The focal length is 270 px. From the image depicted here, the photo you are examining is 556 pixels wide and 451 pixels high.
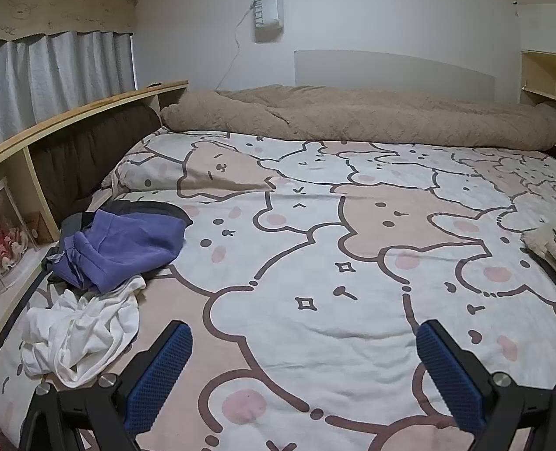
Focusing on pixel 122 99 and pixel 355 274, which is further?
pixel 122 99

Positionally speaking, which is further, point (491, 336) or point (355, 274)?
point (355, 274)

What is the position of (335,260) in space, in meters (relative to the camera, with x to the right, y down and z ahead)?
(0.095, 0.058, 0.439)

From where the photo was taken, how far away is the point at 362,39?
103.9 cm

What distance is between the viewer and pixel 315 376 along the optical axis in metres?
0.263

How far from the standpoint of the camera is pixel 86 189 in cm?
64.3

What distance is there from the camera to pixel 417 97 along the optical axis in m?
1.025

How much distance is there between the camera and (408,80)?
1.102m

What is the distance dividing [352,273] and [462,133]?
985mm

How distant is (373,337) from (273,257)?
0.742ft

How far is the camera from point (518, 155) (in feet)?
2.832

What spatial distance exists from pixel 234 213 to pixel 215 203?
6.9 centimetres

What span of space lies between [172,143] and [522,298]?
0.991 m

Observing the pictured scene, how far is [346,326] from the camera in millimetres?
321

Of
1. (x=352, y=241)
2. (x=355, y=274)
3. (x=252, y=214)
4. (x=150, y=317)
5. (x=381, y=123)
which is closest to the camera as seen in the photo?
(x=150, y=317)

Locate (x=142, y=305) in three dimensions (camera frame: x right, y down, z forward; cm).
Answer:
(-21.5, 12.0, 37.1)

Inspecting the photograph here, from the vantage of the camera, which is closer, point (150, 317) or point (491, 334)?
point (491, 334)

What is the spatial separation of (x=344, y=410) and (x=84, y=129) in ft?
2.879

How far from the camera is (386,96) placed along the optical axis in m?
1.043

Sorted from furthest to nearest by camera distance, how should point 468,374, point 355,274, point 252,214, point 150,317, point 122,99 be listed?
1. point 122,99
2. point 252,214
3. point 355,274
4. point 150,317
5. point 468,374

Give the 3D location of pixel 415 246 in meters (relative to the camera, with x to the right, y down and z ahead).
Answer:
(0.248, 0.036, 0.442)

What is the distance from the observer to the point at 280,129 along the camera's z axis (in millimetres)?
1007

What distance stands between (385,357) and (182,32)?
1.542 metres
